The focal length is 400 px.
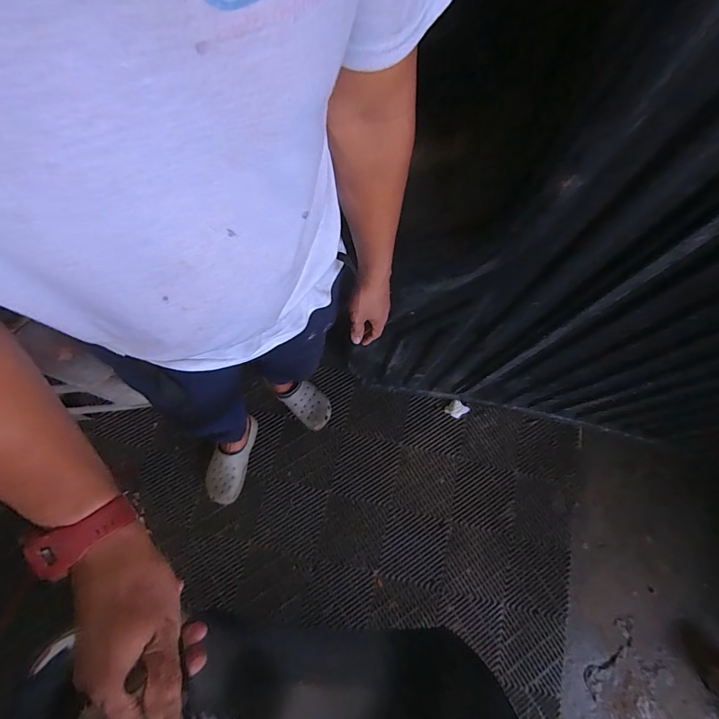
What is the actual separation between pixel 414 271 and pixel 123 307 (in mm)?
455

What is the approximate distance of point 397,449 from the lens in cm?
134.8

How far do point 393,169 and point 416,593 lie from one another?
120.6 centimetres

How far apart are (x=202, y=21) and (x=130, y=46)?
0.112ft

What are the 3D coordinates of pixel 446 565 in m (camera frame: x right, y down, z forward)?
(0.273, 0.647, 1.239)

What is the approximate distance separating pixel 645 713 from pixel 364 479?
1.035 meters

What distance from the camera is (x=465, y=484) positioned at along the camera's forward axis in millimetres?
1326

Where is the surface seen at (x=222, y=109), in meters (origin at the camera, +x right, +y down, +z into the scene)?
(-0.076, -0.137, 0.217)

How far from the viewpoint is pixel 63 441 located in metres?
0.305

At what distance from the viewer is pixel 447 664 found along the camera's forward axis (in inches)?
26.42

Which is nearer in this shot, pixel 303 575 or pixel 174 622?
pixel 174 622

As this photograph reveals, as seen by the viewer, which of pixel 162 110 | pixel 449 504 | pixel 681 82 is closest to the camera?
pixel 162 110

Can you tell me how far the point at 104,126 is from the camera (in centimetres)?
19.6

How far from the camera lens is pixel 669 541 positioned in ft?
4.210

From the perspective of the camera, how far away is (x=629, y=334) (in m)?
0.831

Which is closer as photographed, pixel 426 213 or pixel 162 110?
pixel 162 110

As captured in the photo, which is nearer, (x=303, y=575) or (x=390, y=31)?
(x=390, y=31)

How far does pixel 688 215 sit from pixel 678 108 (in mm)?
175

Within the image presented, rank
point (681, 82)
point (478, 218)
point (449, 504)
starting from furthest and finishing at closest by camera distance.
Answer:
point (449, 504) → point (478, 218) → point (681, 82)

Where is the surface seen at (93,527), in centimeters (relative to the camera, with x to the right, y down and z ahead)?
(-20.2, 12.8, 30.0)

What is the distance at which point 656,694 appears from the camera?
1158 mm

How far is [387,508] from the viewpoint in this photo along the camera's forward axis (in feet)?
4.227

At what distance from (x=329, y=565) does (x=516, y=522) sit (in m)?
0.632
